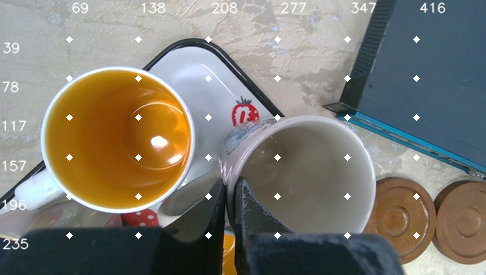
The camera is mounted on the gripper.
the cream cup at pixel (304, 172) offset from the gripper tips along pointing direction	0.031 m
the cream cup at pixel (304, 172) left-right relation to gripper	right
